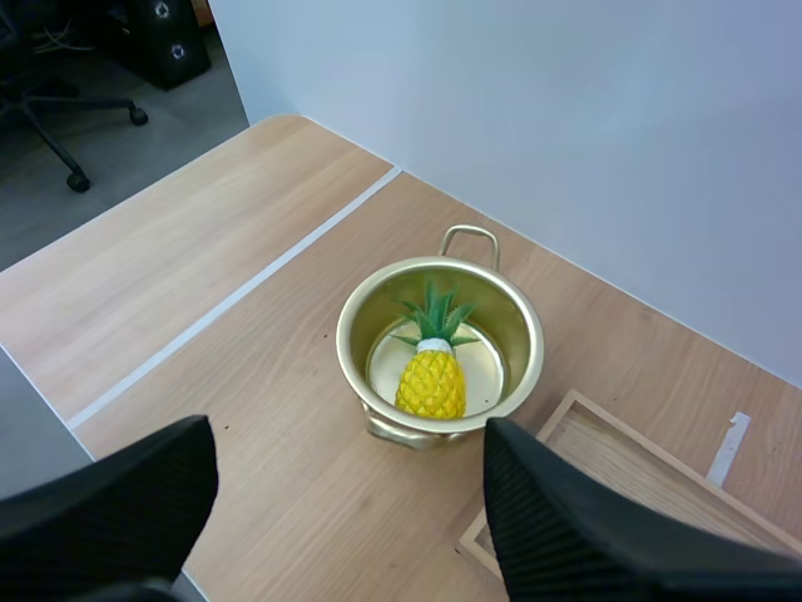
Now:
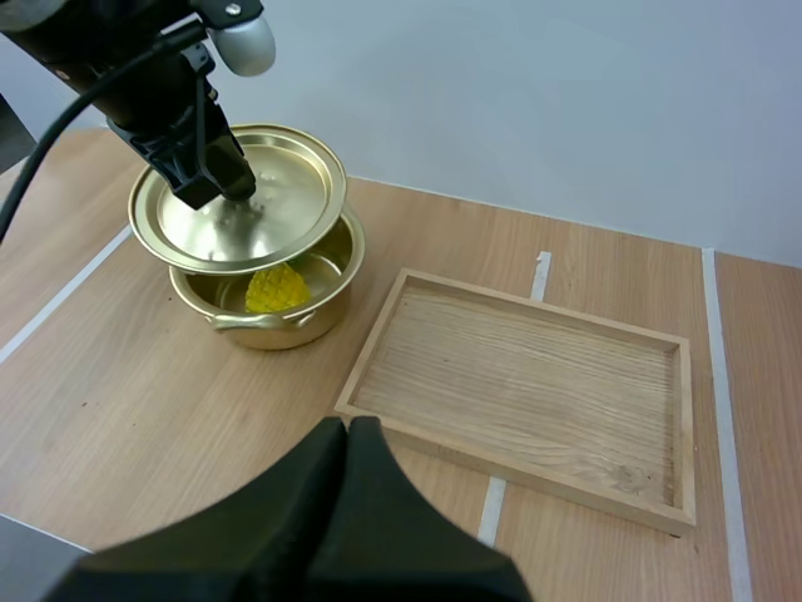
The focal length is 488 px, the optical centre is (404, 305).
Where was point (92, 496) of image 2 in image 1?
[213, 530]
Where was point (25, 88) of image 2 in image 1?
[251, 65]
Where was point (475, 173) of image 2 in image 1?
[686, 293]
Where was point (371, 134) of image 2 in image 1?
[578, 214]
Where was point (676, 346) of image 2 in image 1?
out of view
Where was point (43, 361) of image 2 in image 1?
[203, 366]
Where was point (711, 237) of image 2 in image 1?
out of view
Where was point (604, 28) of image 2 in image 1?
out of view
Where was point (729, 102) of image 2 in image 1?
out of view
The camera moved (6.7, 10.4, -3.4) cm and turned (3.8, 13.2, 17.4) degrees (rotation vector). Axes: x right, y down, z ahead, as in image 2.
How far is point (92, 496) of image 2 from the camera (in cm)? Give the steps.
In image 1: (213, 530)
Lens distortion: small
Without the rotation = (213, 530) rotated by (-3.8, -13.2, -17.4) degrees = (157, 672)
Disparity in y = 672 − 496 = 176 px
Pixels from centre = 672 − 305 = 367 px
Depth = (focal length × move down − pixels from centre × move ahead) / disparity = (488 × 10.4 − 367 × (-3.4)) / 176 = (5075.2 − (-1247.8)) / 176 = 6323 / 176 = 35.9 cm
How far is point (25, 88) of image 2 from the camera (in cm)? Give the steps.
In image 1: (251, 65)
Lens distortion: small
Without the rotation = (251, 65) rotated by (-3.8, -13.2, -17.4) degrees = (54, 156)
Disparity in y = 156 − 88 = 68 px
Pixels from centre = 156 − 305 = -149 px
Depth = (focal length × move down − pixels from centre × move ahead) / disparity = (488 × 10.4 − (-149) × (-3.4)) / 68 = (5075.2 − 506.6) / 68 = 4568.6 / 68 = 67.2 cm
